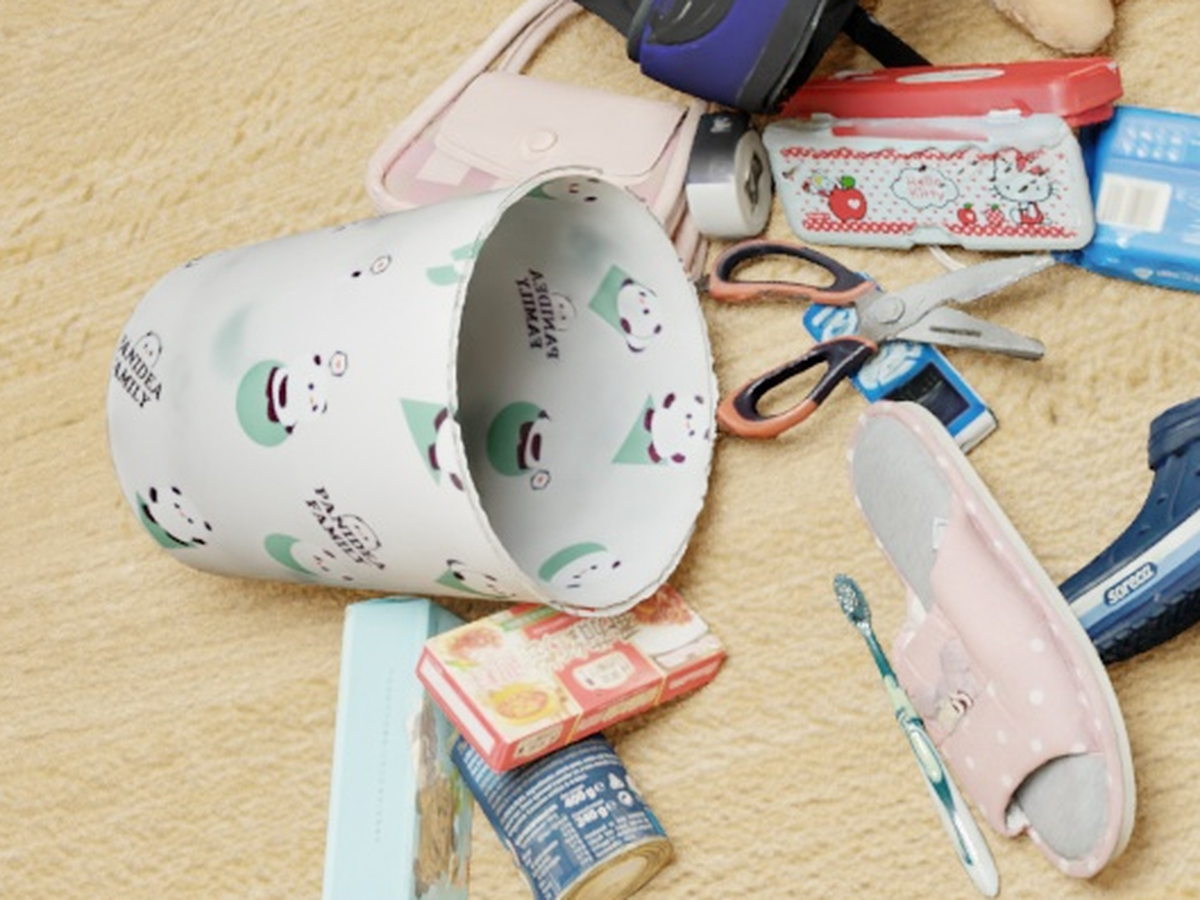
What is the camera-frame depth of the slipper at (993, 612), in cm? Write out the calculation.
Edges: (864, 416), (1104, 867)
Physical size across the view ≈ 26.0 cm
Apparent size = √((1104 - 864)² + (867 - 416)²) = 511 px
Focal length ≈ 2080 px
Depth = focal length · physical size / apparent size = 2080 · 26.0 / 511 = 105.8 cm
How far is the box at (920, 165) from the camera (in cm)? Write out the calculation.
Edges: (770, 122), (1102, 122)
Physical size across the view ≈ 18.7 cm
Apparent size = 1102 - 770 = 332 px
Depth = focal length · physical size / apparent size = 2080 · 18.7 / 332 = 117.2 cm
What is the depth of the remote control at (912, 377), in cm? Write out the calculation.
Edges: (801, 324), (997, 420)
Physical size across the view ≈ 12.2 cm
Apparent size = √((997 - 801)² + (420 - 324)²) = 218 px
Depth = focal length · physical size / apparent size = 2080 · 12.2 / 218 = 116.4 cm
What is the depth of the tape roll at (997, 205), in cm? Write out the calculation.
Edges: (910, 199), (1065, 199)
Physical size across the view ≈ 8.9 cm
Apparent size = 1065 - 910 = 155 px
Depth = focal length · physical size / apparent size = 2080 · 8.9 / 155 = 119.4 cm
